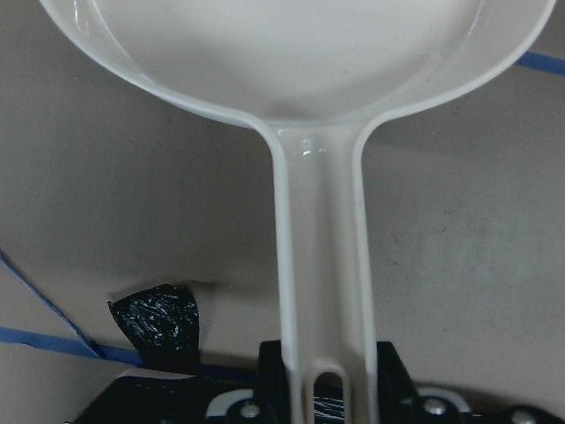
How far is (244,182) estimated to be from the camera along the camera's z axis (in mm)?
288

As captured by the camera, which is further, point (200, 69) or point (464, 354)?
point (464, 354)

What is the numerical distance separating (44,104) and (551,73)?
31.8 centimetres

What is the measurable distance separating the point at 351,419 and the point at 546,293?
8.81 inches

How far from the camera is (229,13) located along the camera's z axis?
21.5 centimetres

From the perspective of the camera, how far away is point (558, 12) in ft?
0.937

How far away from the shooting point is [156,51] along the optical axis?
0.202 metres

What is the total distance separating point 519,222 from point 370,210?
9.9cm

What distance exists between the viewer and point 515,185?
0.294 m

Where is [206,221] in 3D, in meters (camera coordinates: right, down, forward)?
(-0.048, 0.006, 0.289)

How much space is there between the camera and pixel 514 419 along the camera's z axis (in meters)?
0.104

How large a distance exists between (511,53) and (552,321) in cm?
20.9

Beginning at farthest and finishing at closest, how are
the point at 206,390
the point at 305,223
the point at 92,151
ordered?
1. the point at 92,151
2. the point at 206,390
3. the point at 305,223

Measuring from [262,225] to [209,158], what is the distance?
0.176ft

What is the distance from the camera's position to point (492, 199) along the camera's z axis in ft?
0.965

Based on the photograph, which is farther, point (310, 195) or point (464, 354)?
point (464, 354)

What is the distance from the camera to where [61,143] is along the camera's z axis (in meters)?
0.283

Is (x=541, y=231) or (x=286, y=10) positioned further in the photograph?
(x=541, y=231)

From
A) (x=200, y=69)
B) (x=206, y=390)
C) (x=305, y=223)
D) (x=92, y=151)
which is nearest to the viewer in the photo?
(x=305, y=223)

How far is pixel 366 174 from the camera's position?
290 millimetres

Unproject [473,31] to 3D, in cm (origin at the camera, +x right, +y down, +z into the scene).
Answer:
(8.4, -8.0, 20.0)

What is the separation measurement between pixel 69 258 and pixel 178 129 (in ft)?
0.343

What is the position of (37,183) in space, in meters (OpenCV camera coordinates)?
(-0.150, -0.017, 0.284)
